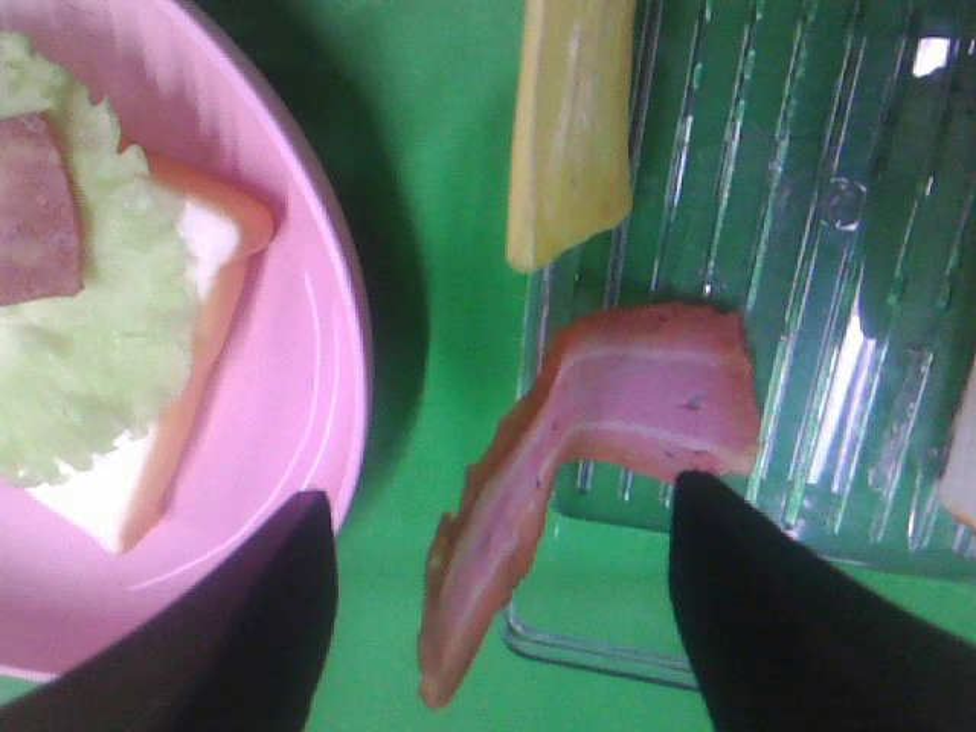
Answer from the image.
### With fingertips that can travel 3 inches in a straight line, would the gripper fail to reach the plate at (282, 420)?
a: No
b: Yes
b

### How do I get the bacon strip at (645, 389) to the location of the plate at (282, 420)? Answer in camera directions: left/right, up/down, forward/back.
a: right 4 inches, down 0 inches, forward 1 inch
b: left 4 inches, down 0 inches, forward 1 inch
b

